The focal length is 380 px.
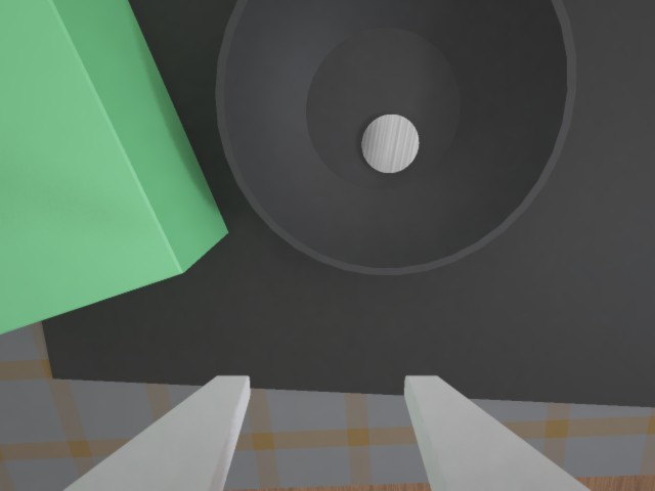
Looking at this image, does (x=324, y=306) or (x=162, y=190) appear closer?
(x=162, y=190)

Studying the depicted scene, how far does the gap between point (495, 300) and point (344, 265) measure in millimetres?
92

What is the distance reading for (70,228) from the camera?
5.12 inches

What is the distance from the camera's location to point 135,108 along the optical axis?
138mm

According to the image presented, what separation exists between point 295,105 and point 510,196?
9.6 cm

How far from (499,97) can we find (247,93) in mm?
101

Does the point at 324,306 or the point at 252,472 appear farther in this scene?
the point at 252,472

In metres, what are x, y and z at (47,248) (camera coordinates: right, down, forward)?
(-0.096, 0.001, 0.132)

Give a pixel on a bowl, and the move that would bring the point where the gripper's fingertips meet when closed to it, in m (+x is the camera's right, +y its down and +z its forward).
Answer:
[412, 68], offset (0.036, -0.104, 0.082)

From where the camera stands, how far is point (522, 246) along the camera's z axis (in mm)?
187

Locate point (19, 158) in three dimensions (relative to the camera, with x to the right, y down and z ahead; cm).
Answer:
(-9.9, -2.8, 12.4)

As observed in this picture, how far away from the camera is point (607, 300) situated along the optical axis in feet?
0.634

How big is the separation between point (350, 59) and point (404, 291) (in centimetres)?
11.1

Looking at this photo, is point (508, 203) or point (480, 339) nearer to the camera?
point (508, 203)

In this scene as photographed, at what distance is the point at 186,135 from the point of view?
0.177m

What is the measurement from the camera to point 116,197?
0.415 ft

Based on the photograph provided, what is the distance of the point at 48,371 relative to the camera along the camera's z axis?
0.714ft

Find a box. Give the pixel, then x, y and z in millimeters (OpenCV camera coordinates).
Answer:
(90,163), at (-76, -26, 124)

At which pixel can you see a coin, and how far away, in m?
(390,143), 0.169 m

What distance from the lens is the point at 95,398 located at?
0.222 meters
